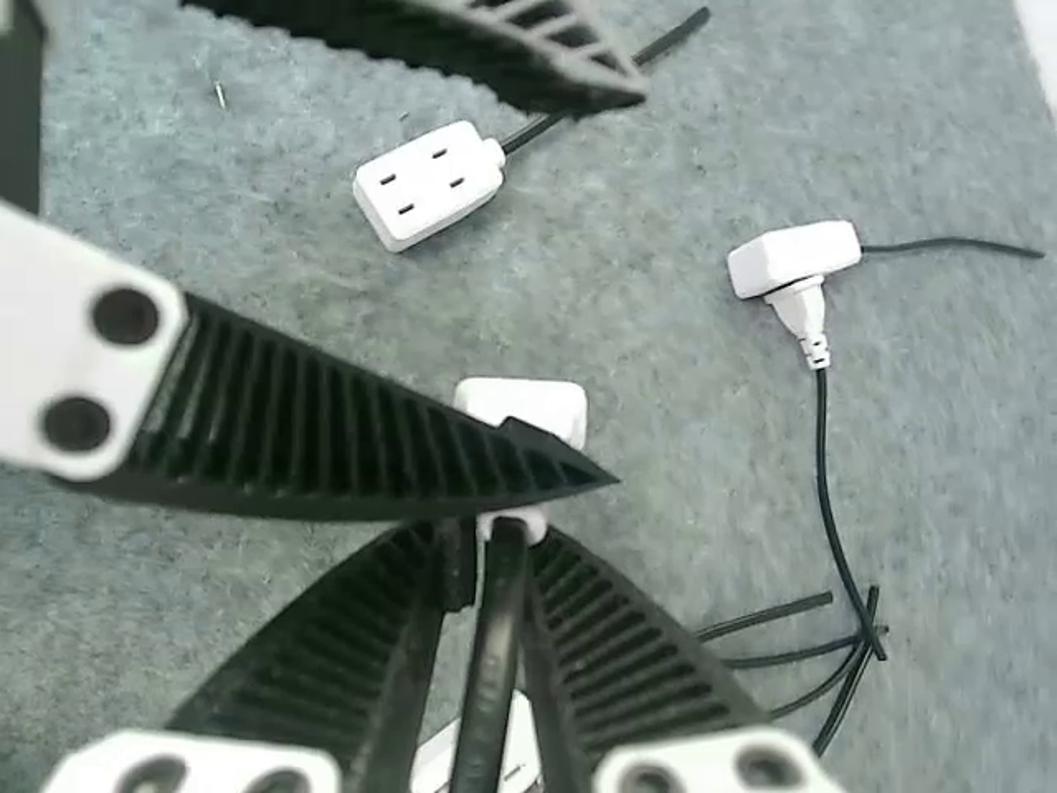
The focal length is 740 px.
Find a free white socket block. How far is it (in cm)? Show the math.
Position in the image: (430, 182)
Edge pixels: (367, 215), (499, 146)
Span in pixels = sqrt((499 - 367)**2 + (215 - 146)**2) = 149 px
Actual span ~ 5.7 cm
Distance = focal length * actual span / span in pixels = 740 * 5.7 / 149 = 28.3 cm
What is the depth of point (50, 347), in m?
0.067
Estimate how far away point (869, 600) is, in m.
0.328
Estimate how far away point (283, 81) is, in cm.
27.4
